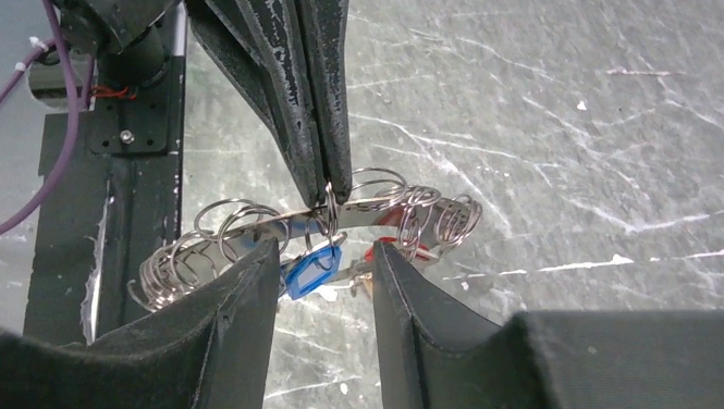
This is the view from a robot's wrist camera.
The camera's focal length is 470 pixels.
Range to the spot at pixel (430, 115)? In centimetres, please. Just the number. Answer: 50.4
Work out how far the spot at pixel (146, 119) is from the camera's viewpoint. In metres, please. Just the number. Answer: 0.448
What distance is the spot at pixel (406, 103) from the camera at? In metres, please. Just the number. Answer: 0.506
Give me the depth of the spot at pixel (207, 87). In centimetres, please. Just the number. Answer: 48.0
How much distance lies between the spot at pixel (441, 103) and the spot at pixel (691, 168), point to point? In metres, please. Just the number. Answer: 0.286
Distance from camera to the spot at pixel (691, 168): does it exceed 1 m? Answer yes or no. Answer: no
